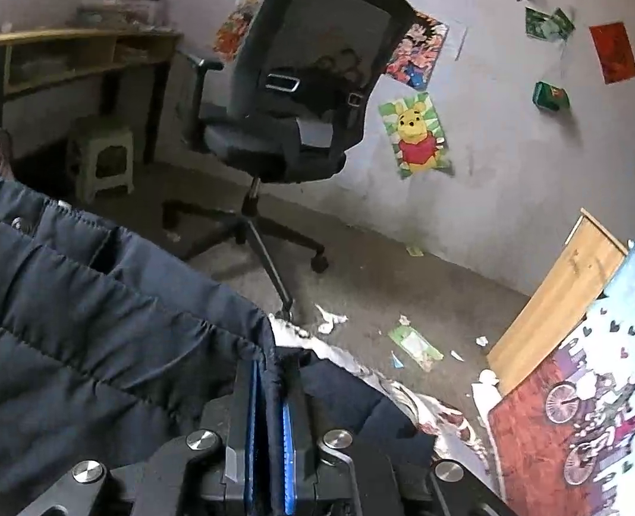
1. Camera-wise, pixel (319, 160) or pixel (462, 211), which is closer? Tell me briefly.
Pixel (319, 160) is closer to the camera.
2. Which has the lower depth value, pixel (560, 350) or pixel (531, 131)? Tell me briefly.
pixel (560, 350)
3. How much more remote from the camera is pixel (459, 197) than pixel (151, 485)? Tell me briefly.
About 1.80 metres.
4. Can you tell how far pixel (432, 172) is from the camera? Tell me briefly.
Pixel (432, 172) sits about 1.79 metres away.
5. I want to know how far pixel (560, 350) is from pixel (459, 197). Tell me briefly.
roughly 1.21 metres
6. Measure the straight-line distance from pixel (462, 211) to pixel (319, 160). Tell me briefly.
Around 1.16 metres, point to point.
